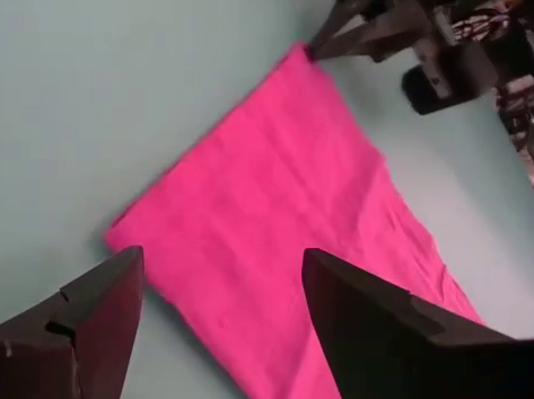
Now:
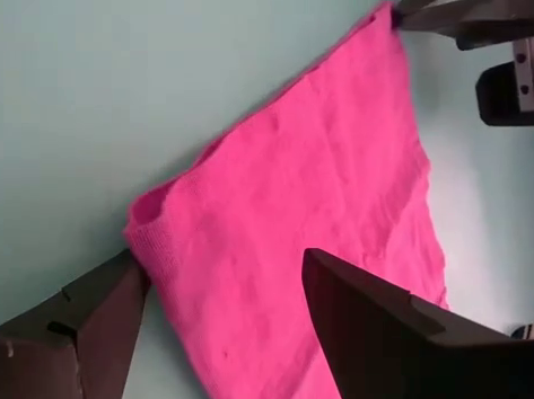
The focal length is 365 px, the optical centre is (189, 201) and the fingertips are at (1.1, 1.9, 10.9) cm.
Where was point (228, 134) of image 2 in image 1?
[180, 159]
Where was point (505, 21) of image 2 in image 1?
[395, 35]
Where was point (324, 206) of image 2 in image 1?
[286, 202]
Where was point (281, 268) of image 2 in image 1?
[257, 255]
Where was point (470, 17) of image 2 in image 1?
[365, 38]
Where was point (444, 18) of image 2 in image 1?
[348, 44]
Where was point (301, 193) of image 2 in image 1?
[261, 194]
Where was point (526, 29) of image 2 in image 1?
[412, 37]
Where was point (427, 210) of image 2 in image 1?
[398, 196]
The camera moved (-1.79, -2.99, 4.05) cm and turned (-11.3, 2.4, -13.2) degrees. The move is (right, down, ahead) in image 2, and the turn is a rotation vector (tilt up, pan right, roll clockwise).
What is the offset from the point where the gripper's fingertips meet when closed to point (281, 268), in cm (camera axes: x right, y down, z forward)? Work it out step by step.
Same point in image 1: (257, 255)
Lens distortion: small
With the camera's turn undone = (257, 255) rotated by (11.3, -2.4, 13.2) degrees = (235, 195)
Disparity in y = 195 - 268 = -73 px
Pixels from centre = 195 - 201 = -6 px
Depth = (focal length * move down - pixels from centre * move ahead) / disparity = (365 * (-2.99) - (-6) * 4.05) / (-73) = (-1091.35 - (-24.3)) / (-73) = -1067.05 / (-73) = 14.6 cm
Right of the camera = (x - centre x) * depth / focal length = (281 - 189) * 14.6 / 365 = 3.7 cm
Down from the camera = (y - centre y) * depth / focal length = (268 - 201) * 14.6 / 365 = 2.7 cm
From the fingertips = (right, down, depth) - fingertips = (3.7, 2.7, 14.6) - (1.1, 1.9, 10.9) = (2.6, 0.8, 3.7) cm
Is that point where the fingertips would close? no
